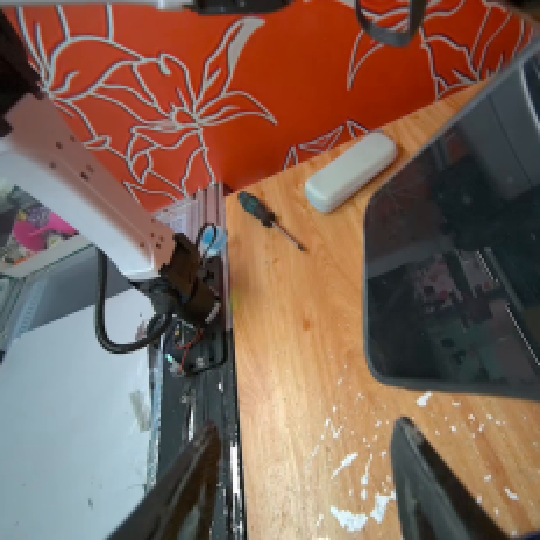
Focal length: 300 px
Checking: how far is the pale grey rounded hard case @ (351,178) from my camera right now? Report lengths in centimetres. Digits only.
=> 52.4
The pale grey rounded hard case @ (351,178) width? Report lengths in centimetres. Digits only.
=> 6.9
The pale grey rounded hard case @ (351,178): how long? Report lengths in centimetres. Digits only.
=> 18.2
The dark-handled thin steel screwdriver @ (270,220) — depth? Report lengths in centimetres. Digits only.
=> 56.7
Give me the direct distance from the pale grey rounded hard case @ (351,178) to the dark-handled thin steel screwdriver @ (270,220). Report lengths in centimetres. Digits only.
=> 16.4
